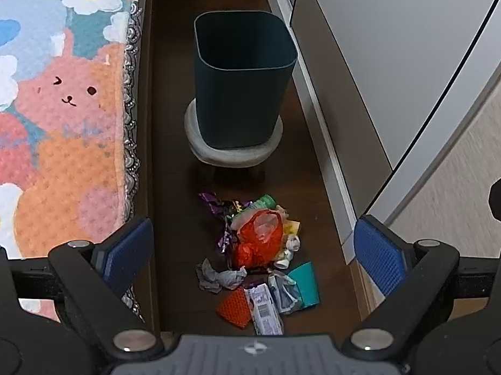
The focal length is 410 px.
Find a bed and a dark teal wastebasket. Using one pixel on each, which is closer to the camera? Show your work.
Bed: pixel (14, 89), depth ≈ 65.8 cm
Dark teal wastebasket: pixel (244, 75), depth ≈ 82.7 cm
Compare the depths: 65.8 < 82.7
Closer: bed
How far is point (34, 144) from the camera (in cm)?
58.8
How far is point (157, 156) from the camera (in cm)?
115.7
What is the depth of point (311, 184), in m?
1.199
